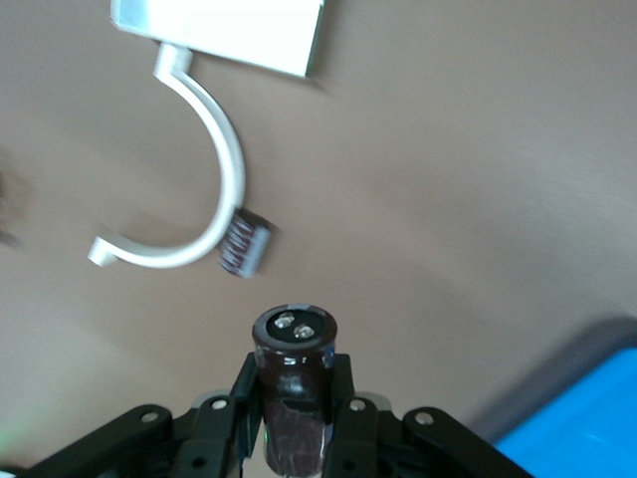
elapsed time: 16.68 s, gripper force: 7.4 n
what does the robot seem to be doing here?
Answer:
picking up a dark cylindrical part
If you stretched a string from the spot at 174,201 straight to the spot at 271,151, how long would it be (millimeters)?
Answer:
98 millimetres.
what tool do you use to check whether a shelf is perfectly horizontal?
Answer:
a spirit level
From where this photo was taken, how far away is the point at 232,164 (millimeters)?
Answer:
291 millimetres.
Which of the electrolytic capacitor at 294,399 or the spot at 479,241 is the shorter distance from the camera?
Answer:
The electrolytic capacitor at 294,399.
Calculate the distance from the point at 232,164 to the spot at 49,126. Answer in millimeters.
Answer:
171 millimetres.
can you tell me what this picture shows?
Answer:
a black gripper holds a dark cylinder with two metal terminals on top, over a plain beige surface with a white curved hook-like piece, a small dark block and a bright blue object in the corner.
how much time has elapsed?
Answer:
16.68 s
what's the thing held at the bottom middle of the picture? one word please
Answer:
capacitor
